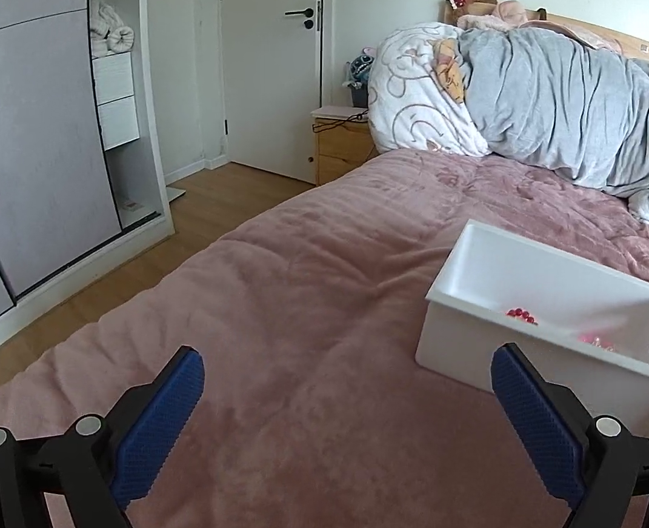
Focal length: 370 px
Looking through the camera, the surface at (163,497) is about 9.1 inches away.
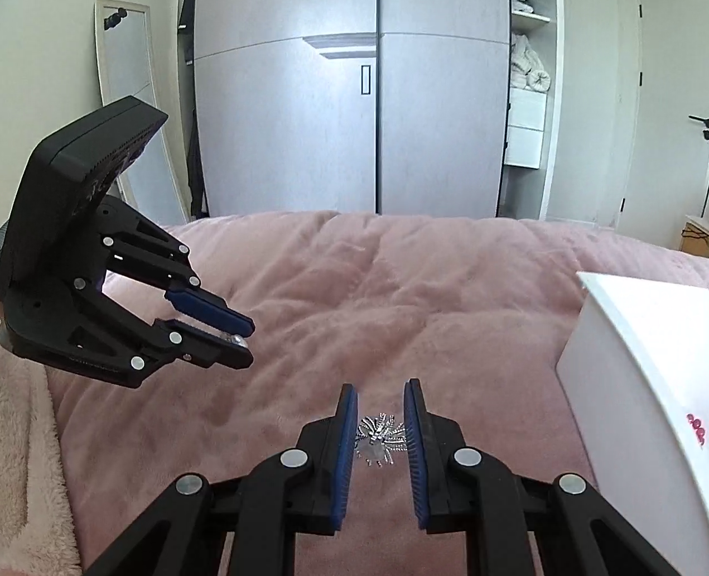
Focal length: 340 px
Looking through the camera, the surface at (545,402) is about 9.0 inches away.
